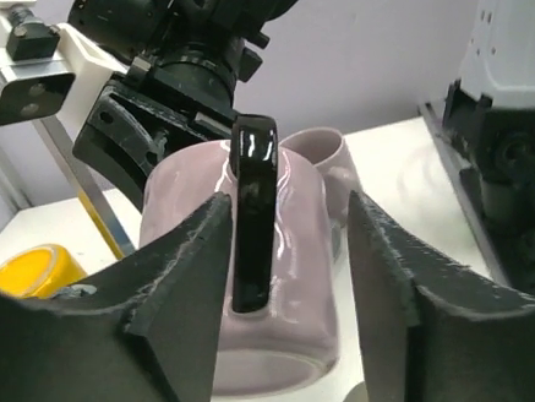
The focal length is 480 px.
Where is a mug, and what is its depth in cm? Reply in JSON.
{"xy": [279, 345], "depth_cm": 16.5}
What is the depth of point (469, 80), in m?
0.40
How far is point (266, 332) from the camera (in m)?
0.16
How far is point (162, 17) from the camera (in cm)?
32.4
